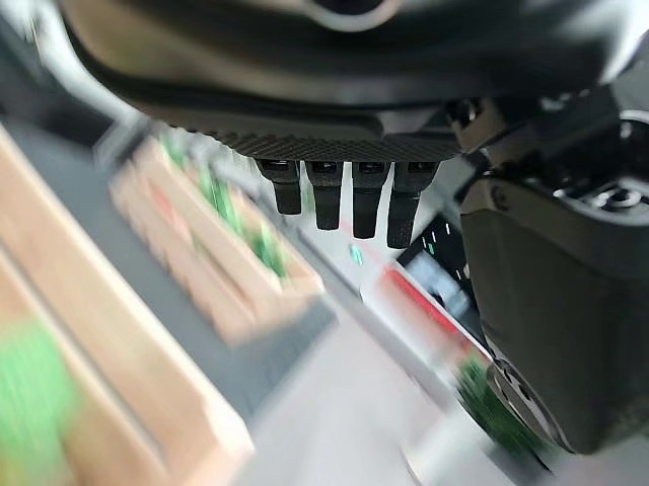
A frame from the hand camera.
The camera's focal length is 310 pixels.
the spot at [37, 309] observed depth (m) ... 0.274
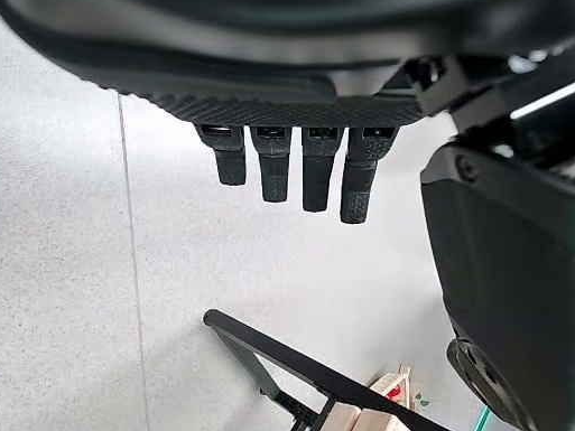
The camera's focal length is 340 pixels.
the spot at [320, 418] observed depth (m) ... 0.433
